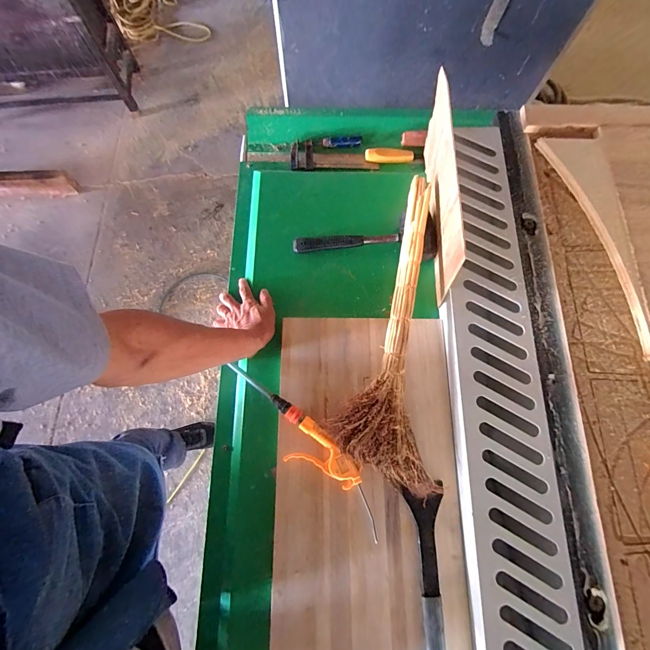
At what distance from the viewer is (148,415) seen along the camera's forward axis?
1344mm

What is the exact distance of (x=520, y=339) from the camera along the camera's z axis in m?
0.554

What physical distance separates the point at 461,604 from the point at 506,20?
1.602 metres

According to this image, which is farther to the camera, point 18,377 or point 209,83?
point 209,83

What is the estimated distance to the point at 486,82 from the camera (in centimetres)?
129.1

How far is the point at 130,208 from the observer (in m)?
1.638

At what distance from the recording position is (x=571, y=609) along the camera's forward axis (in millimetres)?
455

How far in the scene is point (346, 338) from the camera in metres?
0.638

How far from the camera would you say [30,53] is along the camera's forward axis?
1.435 meters

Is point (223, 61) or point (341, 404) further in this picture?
point (223, 61)

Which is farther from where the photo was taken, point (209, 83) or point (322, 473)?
point (209, 83)

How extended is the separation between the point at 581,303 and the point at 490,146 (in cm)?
34.6

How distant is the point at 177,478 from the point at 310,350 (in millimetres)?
985

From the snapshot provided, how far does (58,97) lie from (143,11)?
799 mm

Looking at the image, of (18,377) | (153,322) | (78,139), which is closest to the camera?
(18,377)

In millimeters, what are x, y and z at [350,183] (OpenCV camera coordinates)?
(60, -333, 783)

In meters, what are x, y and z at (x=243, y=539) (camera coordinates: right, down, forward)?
(-0.144, 0.380, 0.589)

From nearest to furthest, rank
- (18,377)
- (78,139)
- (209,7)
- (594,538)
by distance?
(18,377)
(594,538)
(78,139)
(209,7)

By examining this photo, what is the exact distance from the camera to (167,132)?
168.6 centimetres

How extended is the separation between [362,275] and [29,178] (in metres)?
1.775

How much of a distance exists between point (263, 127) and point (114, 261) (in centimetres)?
111.7

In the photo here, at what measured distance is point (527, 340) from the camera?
0.552 meters

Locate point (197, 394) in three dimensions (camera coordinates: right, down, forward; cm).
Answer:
(-52.1, 28.6, 136.5)
